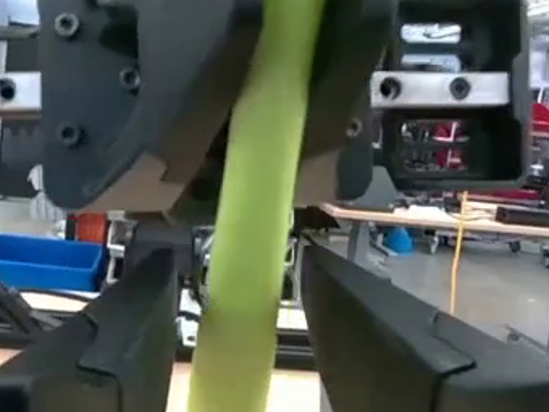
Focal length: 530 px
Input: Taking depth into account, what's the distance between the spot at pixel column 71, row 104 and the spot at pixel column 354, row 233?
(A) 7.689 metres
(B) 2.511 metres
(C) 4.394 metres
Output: B
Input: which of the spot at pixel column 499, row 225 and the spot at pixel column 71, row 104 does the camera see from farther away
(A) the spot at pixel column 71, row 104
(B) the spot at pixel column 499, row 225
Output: B
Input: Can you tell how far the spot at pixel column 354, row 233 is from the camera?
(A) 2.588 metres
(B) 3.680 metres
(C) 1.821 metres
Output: A
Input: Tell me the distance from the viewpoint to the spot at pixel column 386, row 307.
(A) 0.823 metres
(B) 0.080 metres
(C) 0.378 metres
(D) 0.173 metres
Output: B
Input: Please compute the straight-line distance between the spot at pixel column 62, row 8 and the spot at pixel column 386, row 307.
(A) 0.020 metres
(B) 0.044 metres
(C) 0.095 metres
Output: C
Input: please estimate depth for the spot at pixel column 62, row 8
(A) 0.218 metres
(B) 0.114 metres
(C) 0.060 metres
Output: B
